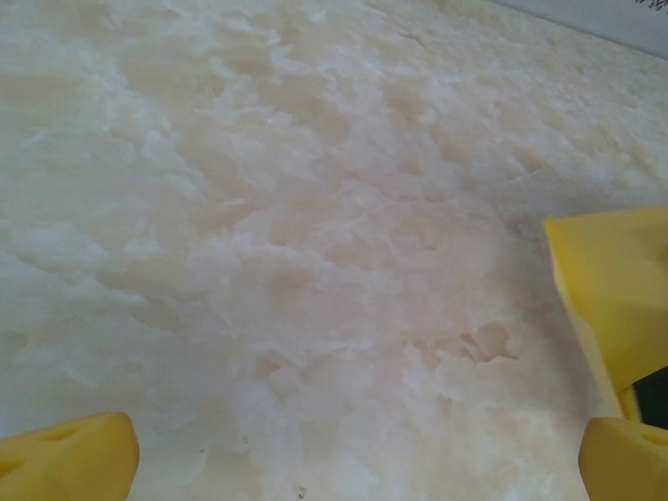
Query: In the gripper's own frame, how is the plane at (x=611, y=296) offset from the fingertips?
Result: 15.2 centimetres right, 5.6 centimetres down, 16.5 centimetres forward.
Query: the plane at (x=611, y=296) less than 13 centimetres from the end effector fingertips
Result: No.
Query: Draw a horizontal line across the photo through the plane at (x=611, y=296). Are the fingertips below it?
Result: Yes.
